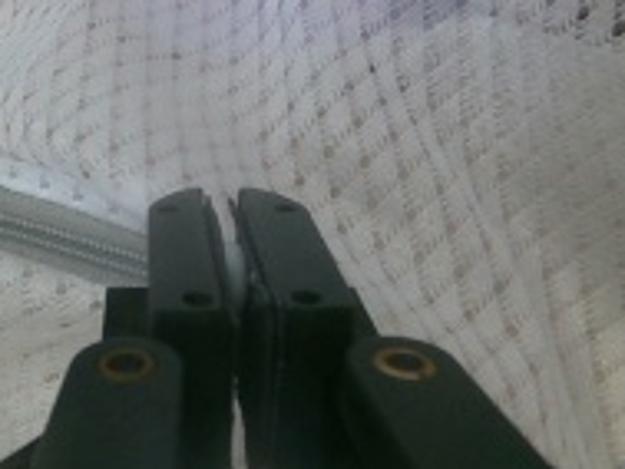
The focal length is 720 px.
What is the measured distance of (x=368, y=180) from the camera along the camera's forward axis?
0.133 metres

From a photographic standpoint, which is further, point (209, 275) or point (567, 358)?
point (567, 358)

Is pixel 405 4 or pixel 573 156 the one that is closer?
pixel 573 156

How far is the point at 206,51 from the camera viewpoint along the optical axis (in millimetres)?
157

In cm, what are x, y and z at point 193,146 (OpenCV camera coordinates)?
(-2.4, -1.8, 14.4)

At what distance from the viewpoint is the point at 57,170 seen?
138 mm

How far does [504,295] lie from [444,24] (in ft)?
0.183

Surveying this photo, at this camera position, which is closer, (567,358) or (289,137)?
(567,358)

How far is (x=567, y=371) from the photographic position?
11.7cm

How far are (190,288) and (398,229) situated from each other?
57 millimetres

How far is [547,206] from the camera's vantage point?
0.120m

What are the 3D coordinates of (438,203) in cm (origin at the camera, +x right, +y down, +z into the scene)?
(2.0, -0.5, 12.6)

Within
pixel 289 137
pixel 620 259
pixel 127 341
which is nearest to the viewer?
pixel 127 341

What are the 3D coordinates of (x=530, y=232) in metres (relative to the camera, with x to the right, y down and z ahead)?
(0.033, 0.000, 0.121)

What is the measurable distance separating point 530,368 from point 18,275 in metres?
0.096

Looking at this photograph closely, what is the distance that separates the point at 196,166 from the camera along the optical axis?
0.142m

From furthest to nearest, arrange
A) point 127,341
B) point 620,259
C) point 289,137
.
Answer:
point 289,137 > point 620,259 > point 127,341

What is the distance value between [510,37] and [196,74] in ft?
0.203

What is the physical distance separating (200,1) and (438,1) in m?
0.052

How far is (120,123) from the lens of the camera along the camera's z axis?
145 mm

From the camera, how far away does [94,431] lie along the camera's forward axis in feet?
0.189

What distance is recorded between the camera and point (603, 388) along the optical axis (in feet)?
0.383
